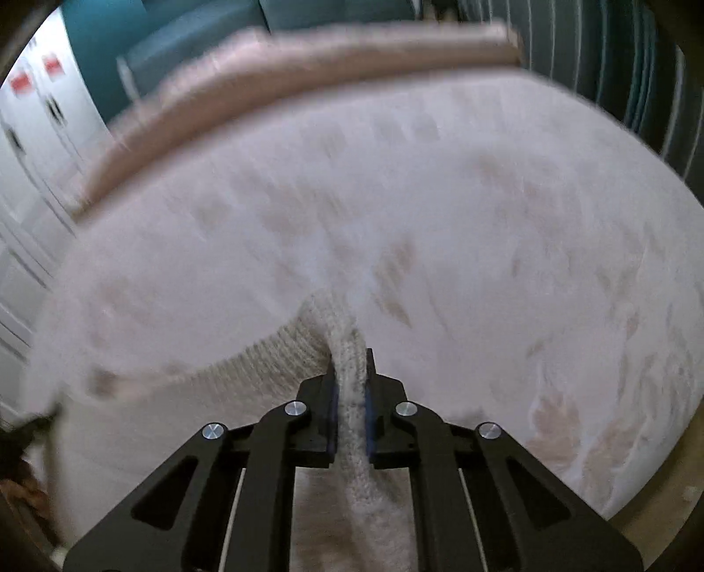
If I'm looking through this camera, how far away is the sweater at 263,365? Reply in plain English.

The camera sees the sweater at 263,365 at a depth of 0.161 m.

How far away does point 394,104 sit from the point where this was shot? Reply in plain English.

Judging by eye, point 394,104 is 0.424 m from the camera.

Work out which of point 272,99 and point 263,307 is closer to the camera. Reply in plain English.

Of the two, point 272,99 and point 263,307, the one nearest the camera is point 263,307.

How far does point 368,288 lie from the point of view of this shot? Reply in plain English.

The distance from the camera to point 368,288 is 0.201 m.

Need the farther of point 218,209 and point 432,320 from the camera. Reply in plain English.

Of point 218,209 and point 432,320, the one sitting further away is point 218,209.

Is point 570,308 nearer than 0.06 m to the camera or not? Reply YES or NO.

NO

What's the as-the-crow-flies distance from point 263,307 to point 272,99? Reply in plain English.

Measured in 3D, the distance from point 263,307 to point 272,99 is 0.624 m.

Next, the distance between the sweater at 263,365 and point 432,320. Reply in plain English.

The actual distance between the sweater at 263,365 and point 432,320 is close to 0.114 m.

